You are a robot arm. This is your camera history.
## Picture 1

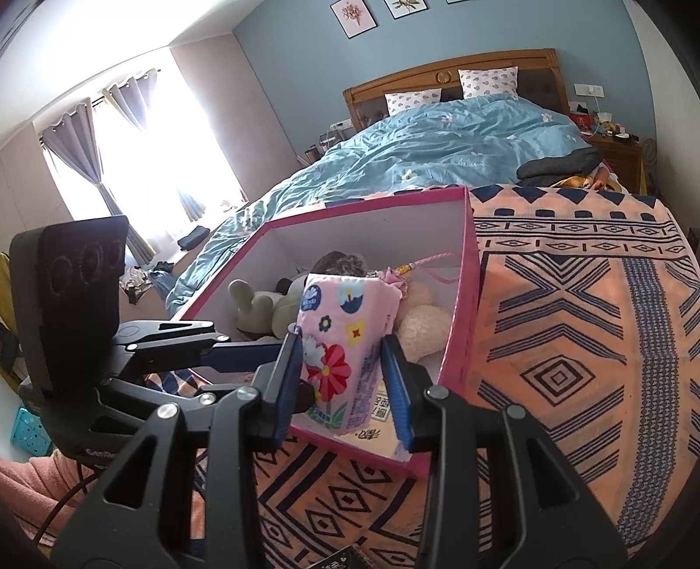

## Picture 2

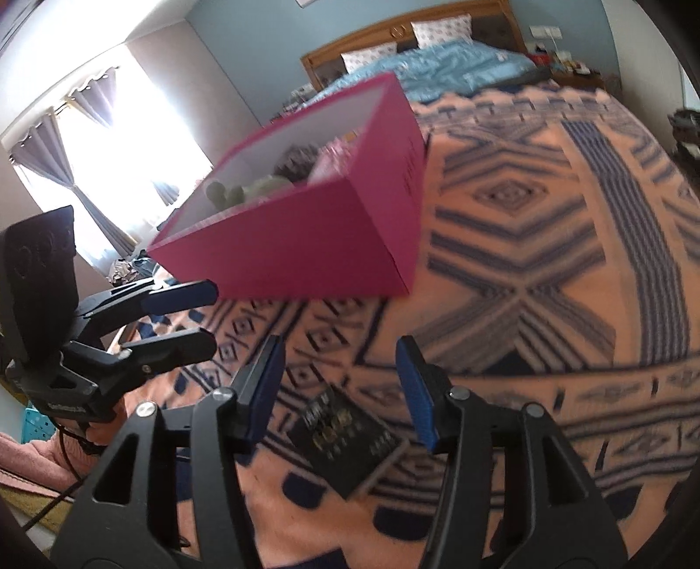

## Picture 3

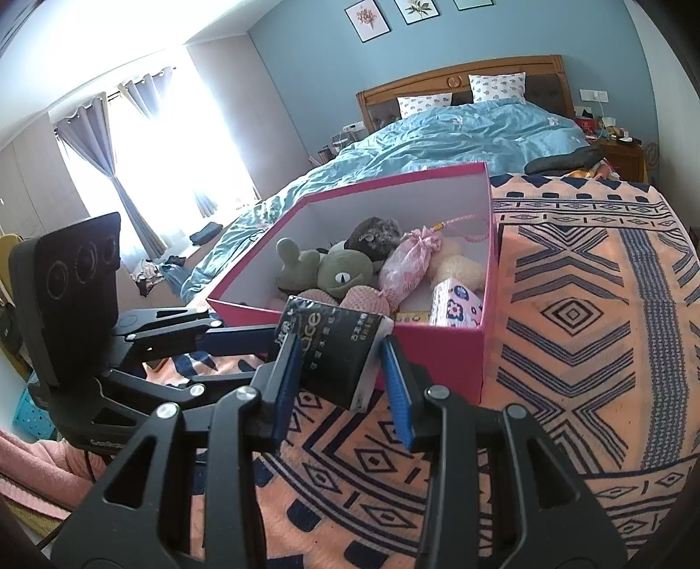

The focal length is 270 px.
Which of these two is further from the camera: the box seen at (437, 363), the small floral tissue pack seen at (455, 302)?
the small floral tissue pack
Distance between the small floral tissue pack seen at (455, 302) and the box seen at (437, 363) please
~7.0 centimeters
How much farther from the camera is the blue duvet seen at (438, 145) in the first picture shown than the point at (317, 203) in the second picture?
74.8 centimeters
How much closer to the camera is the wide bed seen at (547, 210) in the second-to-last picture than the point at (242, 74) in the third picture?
194.1 centimeters
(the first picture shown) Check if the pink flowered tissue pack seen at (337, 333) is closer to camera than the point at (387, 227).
yes
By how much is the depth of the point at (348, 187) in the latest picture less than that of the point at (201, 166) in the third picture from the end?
176.9 centimeters
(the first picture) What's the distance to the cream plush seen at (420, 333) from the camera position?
~21.3 centimeters
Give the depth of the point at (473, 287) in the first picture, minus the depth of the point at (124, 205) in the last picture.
-147.3 centimeters
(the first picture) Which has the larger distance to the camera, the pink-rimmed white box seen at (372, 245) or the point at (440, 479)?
the pink-rimmed white box seen at (372, 245)
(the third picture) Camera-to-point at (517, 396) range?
~16.7 centimeters
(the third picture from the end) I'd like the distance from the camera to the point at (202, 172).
~216.8 centimeters
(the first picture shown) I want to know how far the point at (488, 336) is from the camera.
~21.9 centimeters
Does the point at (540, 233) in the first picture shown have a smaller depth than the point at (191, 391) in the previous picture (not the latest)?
no
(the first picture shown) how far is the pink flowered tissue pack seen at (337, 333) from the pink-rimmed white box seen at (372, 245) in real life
~21.5 centimeters
